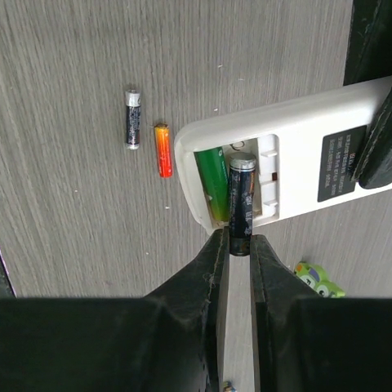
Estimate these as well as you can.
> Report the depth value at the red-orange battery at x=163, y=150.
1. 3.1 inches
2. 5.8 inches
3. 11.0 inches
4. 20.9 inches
3. 11.0 inches
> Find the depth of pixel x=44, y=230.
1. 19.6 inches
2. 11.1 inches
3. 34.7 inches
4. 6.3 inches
2. 11.1 inches
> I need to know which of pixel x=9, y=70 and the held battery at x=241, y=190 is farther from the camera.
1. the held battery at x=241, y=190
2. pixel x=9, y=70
2. pixel x=9, y=70
